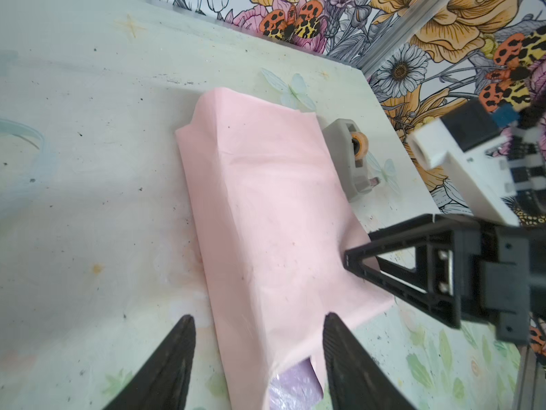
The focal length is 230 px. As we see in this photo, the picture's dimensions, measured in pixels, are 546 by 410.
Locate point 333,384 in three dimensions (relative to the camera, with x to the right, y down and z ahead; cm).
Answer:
(2.2, 6.2, 8.9)

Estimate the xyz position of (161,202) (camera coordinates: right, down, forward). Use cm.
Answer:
(-10.5, -0.2, 21.0)

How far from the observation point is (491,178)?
0.177m

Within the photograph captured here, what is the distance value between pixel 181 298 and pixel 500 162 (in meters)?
0.264

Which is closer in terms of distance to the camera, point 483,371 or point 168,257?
point 168,257

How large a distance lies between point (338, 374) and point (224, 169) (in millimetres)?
131

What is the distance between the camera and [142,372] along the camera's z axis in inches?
2.56

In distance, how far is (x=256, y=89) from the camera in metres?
0.353

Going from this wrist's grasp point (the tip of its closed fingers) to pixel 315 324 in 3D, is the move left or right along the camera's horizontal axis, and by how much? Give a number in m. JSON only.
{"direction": "right", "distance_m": 0.035}

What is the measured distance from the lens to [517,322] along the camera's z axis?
144 millimetres

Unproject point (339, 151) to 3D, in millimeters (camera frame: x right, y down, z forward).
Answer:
(101, -77, 360)

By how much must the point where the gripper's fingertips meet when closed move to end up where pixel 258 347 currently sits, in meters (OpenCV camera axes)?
(-0.003, 0.033, 0.047)

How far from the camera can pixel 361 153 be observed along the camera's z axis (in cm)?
35.6

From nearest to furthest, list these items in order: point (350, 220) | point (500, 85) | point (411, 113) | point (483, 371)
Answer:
point (350, 220)
point (483, 371)
point (500, 85)
point (411, 113)

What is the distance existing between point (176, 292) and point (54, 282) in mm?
81

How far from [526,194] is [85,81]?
1.249ft

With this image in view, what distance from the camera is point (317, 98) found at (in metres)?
0.448

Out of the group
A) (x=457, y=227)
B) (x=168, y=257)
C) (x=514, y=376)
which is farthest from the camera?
(x=514, y=376)

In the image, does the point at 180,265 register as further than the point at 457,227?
Yes

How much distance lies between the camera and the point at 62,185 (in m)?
0.172

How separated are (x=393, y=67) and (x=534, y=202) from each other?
616 millimetres

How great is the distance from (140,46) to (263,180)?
0.233 meters

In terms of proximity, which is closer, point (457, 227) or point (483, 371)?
point (457, 227)

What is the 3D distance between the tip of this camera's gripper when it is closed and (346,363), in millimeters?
35

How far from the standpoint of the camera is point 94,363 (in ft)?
0.488

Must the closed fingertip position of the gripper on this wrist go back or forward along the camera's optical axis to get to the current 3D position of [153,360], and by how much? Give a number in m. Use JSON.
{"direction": "back", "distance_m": 0.026}

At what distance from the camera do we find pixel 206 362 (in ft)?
0.606
